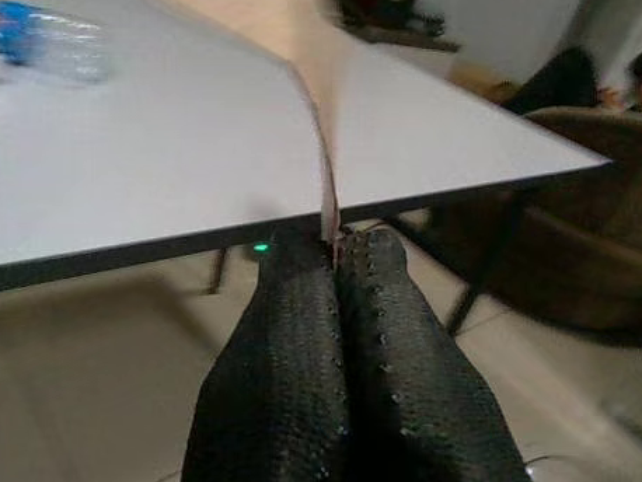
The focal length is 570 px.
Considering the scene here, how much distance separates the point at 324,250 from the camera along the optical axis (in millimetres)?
87

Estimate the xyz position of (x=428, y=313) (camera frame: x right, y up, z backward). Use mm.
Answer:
(14, -9, -75)

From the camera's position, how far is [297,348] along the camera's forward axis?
6.4 cm

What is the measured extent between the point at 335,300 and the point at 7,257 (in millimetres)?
245

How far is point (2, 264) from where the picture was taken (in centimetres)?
26.3

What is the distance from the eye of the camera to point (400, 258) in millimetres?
86

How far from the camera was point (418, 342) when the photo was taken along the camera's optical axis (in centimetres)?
6.8

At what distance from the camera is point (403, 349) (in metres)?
0.067

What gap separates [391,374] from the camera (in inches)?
2.51

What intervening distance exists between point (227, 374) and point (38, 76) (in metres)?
0.474

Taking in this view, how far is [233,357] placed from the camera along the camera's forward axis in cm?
6.6

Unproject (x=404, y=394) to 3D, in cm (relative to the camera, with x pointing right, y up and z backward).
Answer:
(0.9, -1.6, -6.2)

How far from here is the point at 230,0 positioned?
9.4 centimetres

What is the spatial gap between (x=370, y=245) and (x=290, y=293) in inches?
0.72

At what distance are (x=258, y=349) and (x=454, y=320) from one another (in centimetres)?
87.2

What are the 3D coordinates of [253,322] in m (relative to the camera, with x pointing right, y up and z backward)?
(-0.008, -0.010, -0.070)

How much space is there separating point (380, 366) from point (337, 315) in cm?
1.1
